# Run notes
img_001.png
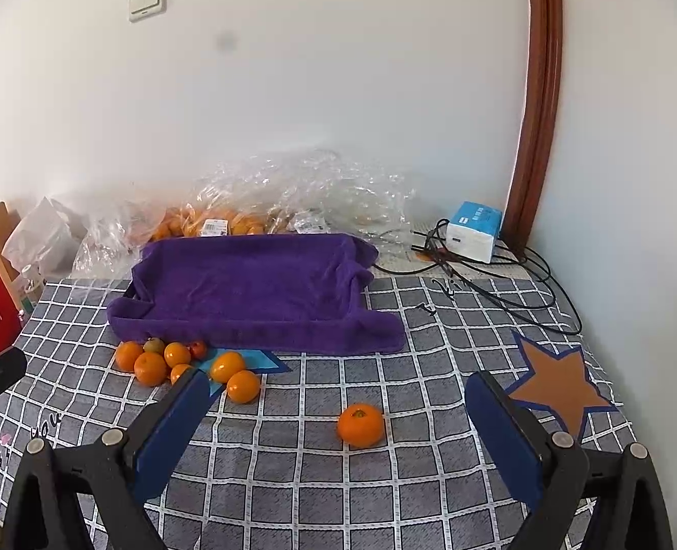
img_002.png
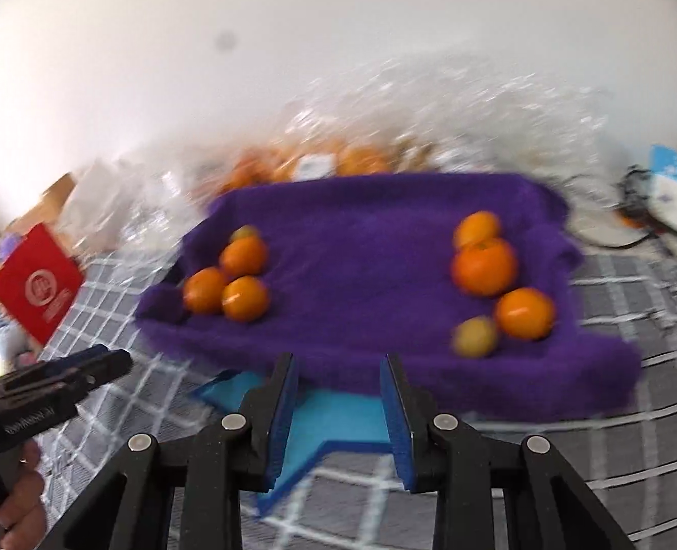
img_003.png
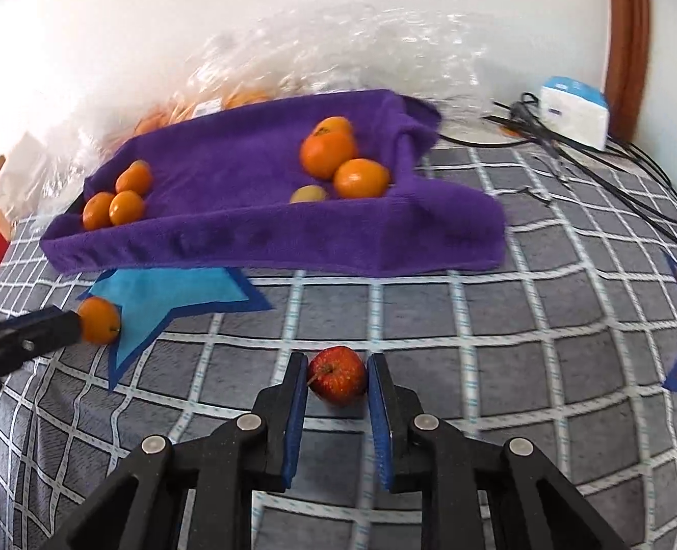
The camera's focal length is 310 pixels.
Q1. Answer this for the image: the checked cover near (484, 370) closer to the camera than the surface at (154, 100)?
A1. yep

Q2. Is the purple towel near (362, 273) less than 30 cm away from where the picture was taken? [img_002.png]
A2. yep

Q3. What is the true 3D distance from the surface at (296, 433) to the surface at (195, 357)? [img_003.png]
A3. 9.3 cm

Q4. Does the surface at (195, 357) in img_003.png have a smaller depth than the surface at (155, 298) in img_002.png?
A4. yep

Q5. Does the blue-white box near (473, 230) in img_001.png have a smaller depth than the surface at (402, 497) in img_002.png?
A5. nope

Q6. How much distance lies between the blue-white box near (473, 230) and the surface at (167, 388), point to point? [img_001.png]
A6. 51.6 cm

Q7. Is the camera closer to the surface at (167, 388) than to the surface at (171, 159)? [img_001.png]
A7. yep

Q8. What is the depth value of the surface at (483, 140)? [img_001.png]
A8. 57.4 cm

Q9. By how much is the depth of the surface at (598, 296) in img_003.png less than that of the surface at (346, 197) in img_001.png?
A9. 43.9 cm

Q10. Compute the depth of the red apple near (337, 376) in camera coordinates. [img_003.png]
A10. 10.7 cm

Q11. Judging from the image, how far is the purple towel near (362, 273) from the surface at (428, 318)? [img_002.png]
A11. 7.1 cm

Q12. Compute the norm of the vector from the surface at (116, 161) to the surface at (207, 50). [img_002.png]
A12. 41.1 cm

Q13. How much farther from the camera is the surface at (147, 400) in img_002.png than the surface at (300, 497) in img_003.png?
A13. 11.0 cm

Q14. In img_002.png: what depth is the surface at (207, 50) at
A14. 39.2 cm

